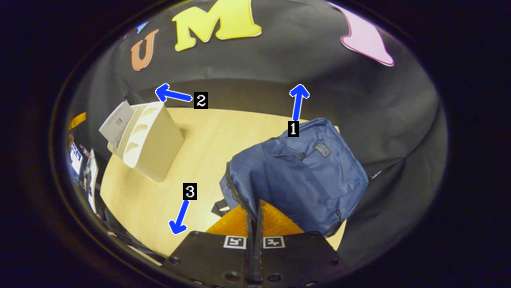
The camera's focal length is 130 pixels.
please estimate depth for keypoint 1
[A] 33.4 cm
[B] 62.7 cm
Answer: [A]
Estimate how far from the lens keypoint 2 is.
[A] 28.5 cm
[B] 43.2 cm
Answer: [B]
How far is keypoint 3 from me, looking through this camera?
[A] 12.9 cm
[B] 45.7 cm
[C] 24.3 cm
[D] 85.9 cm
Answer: [C]
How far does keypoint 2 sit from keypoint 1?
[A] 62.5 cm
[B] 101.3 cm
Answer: [A]
